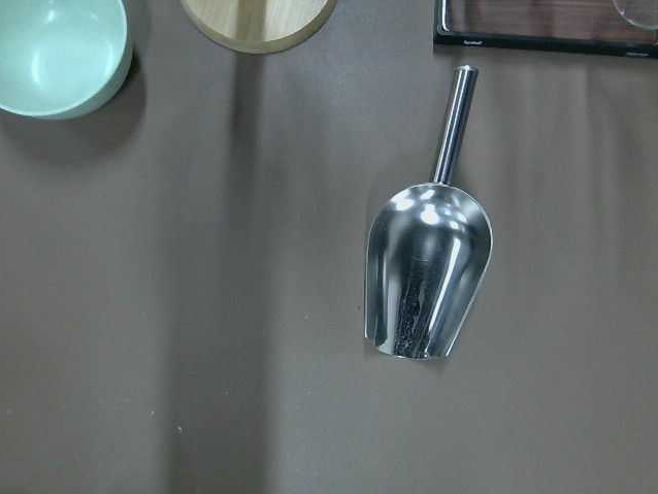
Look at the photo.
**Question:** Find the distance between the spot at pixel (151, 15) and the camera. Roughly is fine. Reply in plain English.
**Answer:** Approximately 430 mm.

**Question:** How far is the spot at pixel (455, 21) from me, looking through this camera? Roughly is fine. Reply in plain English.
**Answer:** 420 mm, roughly.

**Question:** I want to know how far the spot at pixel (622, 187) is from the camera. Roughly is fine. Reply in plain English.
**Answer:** 419 mm.

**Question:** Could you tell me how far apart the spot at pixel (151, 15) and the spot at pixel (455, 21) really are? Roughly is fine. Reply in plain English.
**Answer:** About 273 mm, straight-line.

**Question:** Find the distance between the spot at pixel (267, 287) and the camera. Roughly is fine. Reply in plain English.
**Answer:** I'd say 413 mm.

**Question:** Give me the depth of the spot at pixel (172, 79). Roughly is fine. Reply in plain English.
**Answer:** 426 mm.

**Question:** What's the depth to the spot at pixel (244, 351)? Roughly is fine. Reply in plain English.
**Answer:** The spot at pixel (244, 351) sits about 410 mm away.

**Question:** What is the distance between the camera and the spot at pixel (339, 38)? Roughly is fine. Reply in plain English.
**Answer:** Close to 429 mm.

